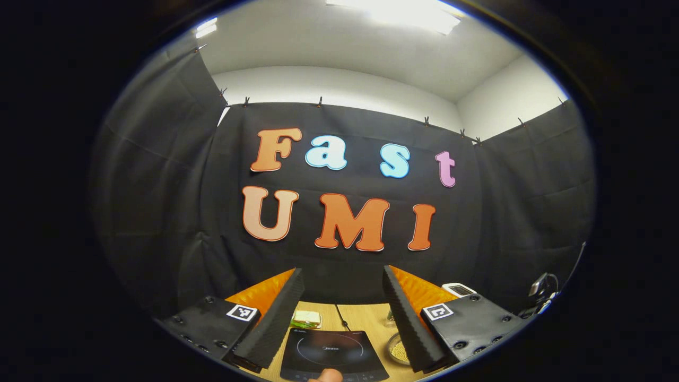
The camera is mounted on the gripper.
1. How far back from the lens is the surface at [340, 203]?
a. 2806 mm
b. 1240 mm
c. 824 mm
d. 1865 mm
c
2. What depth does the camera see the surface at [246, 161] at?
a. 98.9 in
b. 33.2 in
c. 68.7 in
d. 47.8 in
b
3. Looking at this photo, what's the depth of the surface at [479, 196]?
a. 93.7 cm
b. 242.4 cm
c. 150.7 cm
a
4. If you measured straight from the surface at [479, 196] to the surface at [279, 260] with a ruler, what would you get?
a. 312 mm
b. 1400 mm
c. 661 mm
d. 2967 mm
b
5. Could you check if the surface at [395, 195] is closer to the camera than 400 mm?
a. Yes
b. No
b
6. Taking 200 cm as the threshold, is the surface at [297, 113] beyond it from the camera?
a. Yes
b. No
b
